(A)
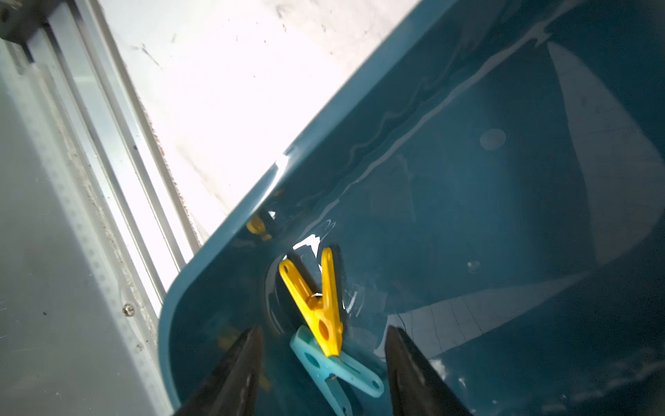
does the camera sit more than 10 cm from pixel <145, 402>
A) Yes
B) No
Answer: A
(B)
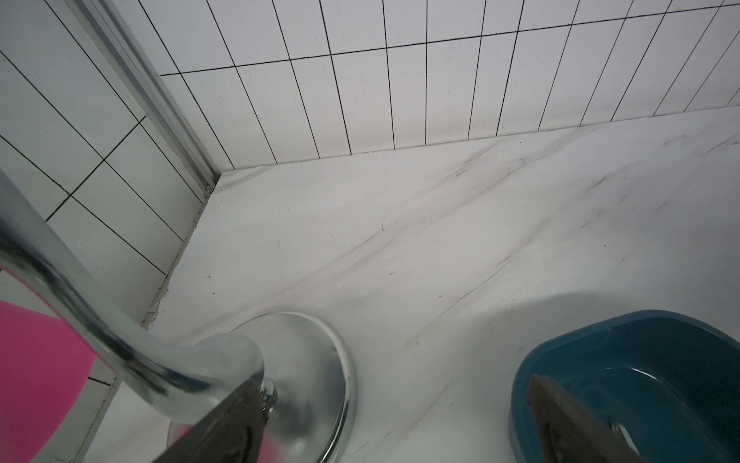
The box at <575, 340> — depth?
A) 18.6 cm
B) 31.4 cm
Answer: A
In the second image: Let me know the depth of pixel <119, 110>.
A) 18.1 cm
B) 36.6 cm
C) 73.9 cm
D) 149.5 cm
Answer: B
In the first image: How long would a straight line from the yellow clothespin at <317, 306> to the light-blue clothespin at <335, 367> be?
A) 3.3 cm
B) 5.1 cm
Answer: A
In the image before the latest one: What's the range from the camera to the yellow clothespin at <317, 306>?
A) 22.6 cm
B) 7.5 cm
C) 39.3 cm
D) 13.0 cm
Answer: D
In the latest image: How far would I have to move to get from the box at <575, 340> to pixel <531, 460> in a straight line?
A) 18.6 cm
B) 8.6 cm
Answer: B
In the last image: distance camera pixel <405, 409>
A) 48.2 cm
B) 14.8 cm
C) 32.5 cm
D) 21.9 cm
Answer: D
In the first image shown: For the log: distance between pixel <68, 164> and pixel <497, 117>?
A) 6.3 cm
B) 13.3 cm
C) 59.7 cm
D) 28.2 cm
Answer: D
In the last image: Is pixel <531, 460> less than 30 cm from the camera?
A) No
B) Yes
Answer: B
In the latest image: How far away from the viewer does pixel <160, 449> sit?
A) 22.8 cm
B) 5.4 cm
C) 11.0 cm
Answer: A
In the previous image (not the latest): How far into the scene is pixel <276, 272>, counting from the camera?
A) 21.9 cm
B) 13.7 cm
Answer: B
